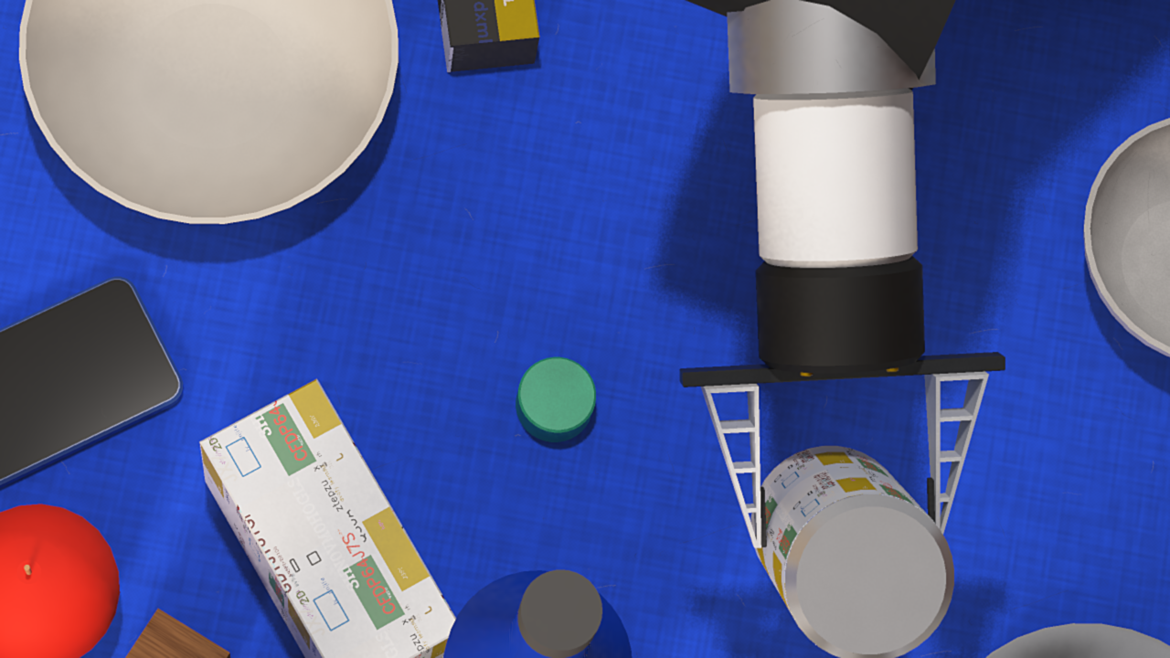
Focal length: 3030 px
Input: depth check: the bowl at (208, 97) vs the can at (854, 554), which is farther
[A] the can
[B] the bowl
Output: [B] the bowl
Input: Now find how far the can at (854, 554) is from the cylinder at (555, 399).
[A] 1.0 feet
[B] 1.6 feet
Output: [A] 1.0 feet
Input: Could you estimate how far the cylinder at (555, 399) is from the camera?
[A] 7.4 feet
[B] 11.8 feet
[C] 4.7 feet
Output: [C] 4.7 feet
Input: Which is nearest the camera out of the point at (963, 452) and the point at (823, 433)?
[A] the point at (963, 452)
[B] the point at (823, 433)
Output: [A] the point at (963, 452)
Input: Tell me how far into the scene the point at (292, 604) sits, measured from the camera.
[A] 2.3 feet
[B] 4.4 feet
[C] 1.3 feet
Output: [B] 4.4 feet
